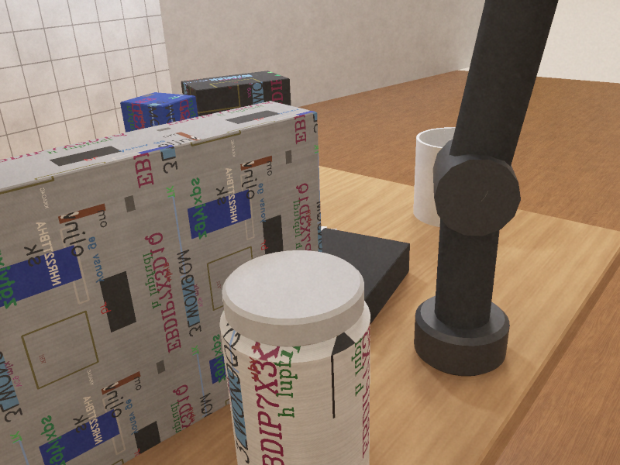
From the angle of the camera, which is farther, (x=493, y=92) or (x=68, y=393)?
(x=493, y=92)

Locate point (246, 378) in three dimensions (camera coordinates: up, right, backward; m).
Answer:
(-0.068, -0.029, -0.266)

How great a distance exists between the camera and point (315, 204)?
0.410 metres

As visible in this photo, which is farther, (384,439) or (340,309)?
(384,439)

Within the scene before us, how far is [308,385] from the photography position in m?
0.259

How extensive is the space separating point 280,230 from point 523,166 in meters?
2.577

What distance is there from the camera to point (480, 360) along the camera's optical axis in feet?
1.383

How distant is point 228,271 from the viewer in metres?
0.376

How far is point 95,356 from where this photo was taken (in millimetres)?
331

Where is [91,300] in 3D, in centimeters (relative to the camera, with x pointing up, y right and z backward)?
(-3.8, -12.2, -31.8)

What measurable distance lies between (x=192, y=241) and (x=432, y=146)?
37.1 centimetres

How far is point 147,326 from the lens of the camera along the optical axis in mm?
348

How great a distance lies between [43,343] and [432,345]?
266mm

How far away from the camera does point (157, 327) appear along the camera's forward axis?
35.3 centimetres

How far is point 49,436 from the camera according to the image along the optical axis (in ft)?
1.073

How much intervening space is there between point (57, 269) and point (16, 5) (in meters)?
0.693

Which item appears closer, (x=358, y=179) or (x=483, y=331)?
(x=483, y=331)
